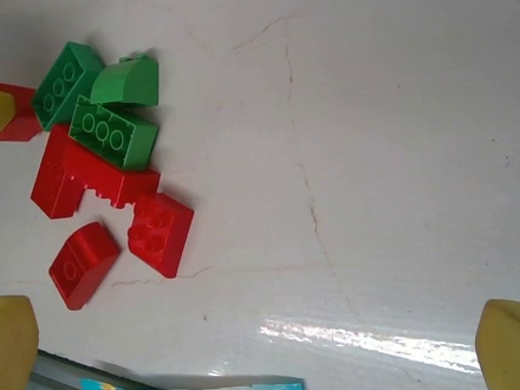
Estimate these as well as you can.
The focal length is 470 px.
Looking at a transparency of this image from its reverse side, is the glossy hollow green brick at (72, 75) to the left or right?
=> Right.
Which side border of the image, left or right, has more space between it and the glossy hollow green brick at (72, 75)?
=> Right.
